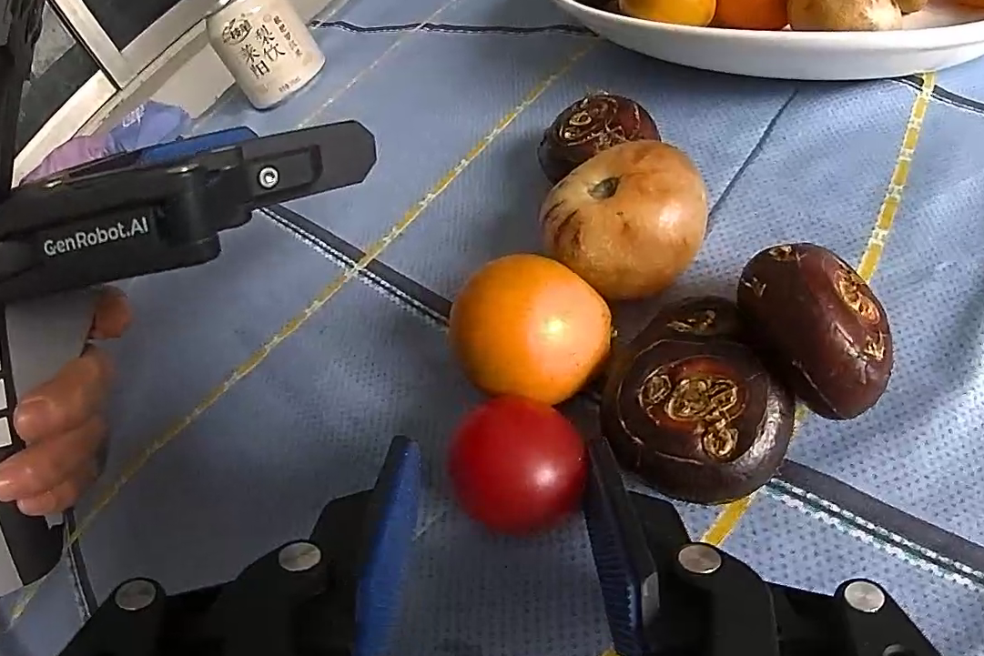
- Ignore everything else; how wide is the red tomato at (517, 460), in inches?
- The real-world width of the red tomato at (517, 460) is close to 1.1 in.
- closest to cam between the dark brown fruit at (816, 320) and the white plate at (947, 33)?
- Comparing the dark brown fruit at (816, 320) and the white plate at (947, 33), the smaller distance from the camera belongs to the dark brown fruit.
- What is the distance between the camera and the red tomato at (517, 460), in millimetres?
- The distance from the camera to the red tomato at (517, 460) is 109 mm.
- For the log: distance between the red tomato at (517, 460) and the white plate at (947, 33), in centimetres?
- As the crow flies, the red tomato at (517, 460) to the white plate at (947, 33) is 18.5 cm.
